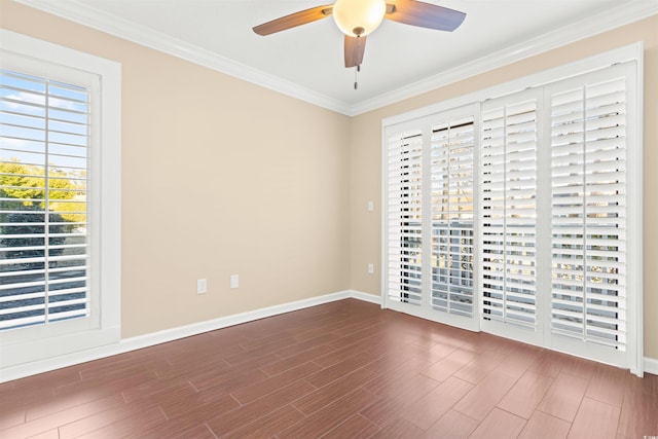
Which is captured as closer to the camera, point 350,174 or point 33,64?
point 33,64

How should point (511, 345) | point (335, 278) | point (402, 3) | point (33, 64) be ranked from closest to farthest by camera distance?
point (402, 3)
point (33, 64)
point (511, 345)
point (335, 278)

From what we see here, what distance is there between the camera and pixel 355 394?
1960 mm

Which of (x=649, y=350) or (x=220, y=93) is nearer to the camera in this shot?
(x=649, y=350)

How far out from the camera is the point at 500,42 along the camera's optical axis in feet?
9.02

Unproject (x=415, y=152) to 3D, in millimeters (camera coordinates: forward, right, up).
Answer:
(3602, 1016, 782)

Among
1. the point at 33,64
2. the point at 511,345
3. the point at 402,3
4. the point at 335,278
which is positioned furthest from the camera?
the point at 335,278

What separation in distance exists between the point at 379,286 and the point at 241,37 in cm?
318

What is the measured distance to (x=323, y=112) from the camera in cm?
411

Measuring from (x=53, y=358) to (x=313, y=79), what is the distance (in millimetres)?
3427

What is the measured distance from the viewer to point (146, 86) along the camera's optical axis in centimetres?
266

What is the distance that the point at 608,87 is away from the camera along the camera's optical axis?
2357 millimetres

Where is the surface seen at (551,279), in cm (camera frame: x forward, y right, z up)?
(259, 188, -50)

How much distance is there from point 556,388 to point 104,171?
3638 millimetres

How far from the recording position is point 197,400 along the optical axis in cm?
189

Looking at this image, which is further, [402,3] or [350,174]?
[350,174]

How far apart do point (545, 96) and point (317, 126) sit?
2.46 m

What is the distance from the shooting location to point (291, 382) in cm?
209

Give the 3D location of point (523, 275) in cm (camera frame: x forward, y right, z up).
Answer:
(273, 173, -49)

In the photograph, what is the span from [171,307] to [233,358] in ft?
2.68

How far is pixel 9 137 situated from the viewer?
2070 millimetres

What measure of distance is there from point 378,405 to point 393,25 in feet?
9.08

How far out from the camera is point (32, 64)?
85.4 inches
